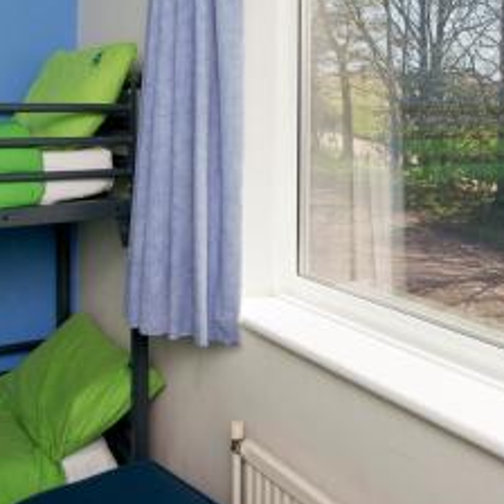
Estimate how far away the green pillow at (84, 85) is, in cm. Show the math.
Endpoints: (15, 118), (135, 44)
Actual size ≈ 40.7 cm
Size in the image = sqrt((135 - 15)^2 + (118 - 44)^2) = 141 px
Focal length ≈ 750 px
Distance from the camera = focal length * actual size / size in the image = 750 * 40.7 / 141 = 216.5 cm
